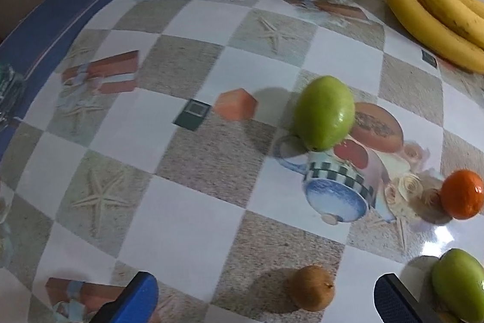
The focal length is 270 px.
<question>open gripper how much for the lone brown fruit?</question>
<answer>2.6 centimetres</answer>
